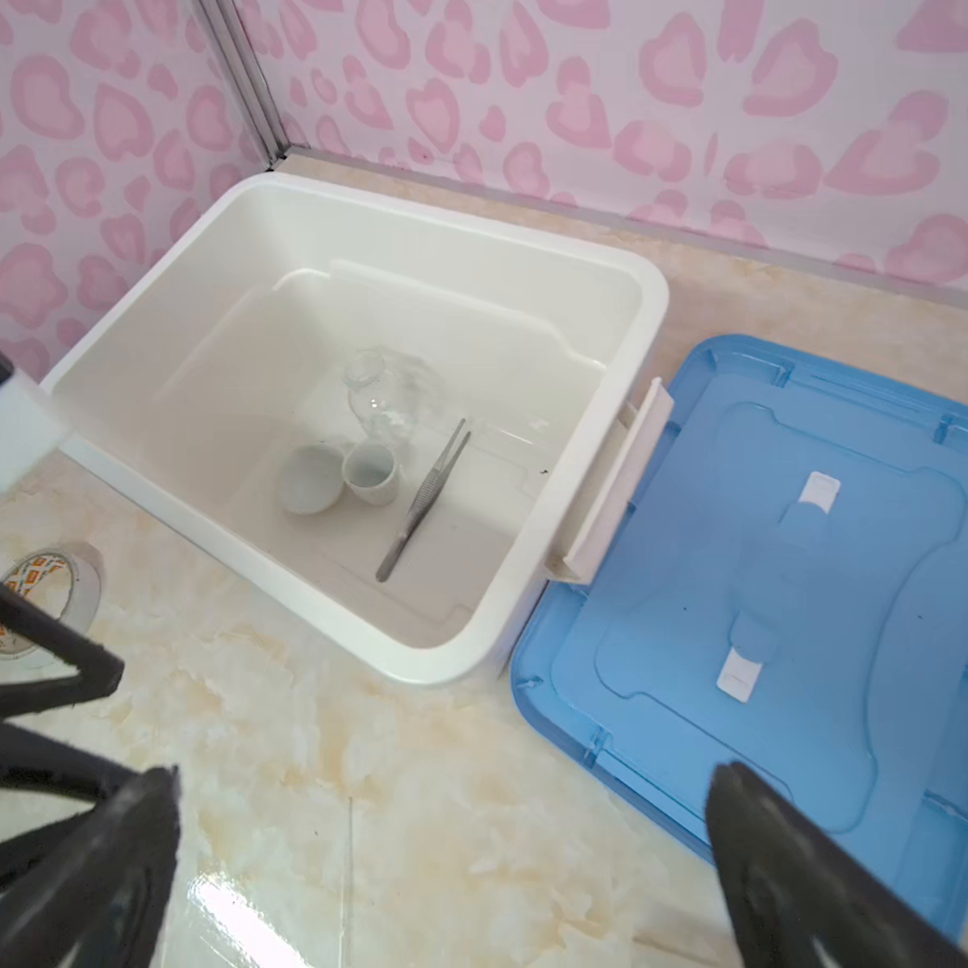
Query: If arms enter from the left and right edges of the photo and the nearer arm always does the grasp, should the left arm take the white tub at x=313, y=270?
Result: yes
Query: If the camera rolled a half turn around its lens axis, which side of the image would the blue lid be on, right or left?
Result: left
